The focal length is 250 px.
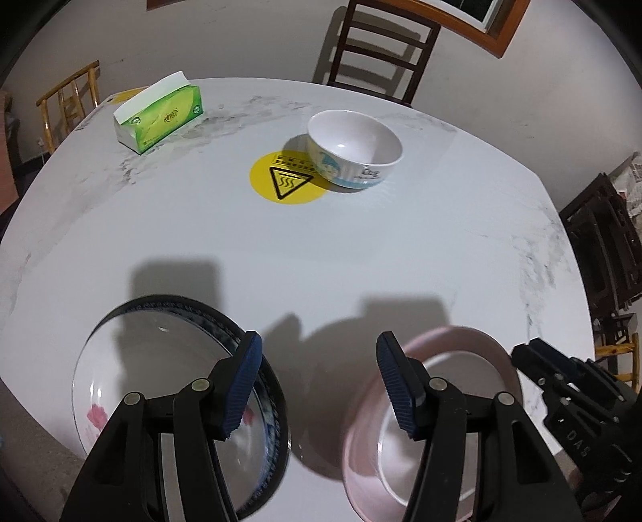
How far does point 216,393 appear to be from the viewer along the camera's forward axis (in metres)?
0.071

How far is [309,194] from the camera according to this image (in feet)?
0.900

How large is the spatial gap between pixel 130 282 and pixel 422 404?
0.855ft

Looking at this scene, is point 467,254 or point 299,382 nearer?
point 299,382

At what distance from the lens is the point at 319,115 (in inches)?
9.96

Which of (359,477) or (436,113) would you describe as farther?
(436,113)

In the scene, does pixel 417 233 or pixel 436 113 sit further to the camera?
pixel 436 113

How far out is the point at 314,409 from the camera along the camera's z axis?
0.182 m

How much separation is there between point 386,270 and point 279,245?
111mm

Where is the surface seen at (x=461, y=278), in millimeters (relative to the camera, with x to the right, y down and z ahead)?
(170, 7, 262)

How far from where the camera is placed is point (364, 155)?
12.29 inches

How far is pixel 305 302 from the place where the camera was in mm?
220

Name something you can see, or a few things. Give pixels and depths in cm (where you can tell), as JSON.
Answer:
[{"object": "yellow warning sticker", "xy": [287, 182], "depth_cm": 27.8}, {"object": "blue band", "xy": [362, 184]}, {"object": "white bowl", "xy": [354, 144], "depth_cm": 30.2}, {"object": "dark-rimmed plate", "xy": [225, 321], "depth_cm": 17.2}, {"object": "pink plate", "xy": [462, 335], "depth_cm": 13.9}, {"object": "floral white plate", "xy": [161, 370], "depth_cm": 16.3}]

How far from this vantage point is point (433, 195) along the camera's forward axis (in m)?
0.316

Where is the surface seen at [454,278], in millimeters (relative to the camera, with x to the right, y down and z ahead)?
(158, 7, 260)

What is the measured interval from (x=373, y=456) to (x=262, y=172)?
300 millimetres

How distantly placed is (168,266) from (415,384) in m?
0.232

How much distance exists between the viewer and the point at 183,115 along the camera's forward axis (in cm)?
28.9
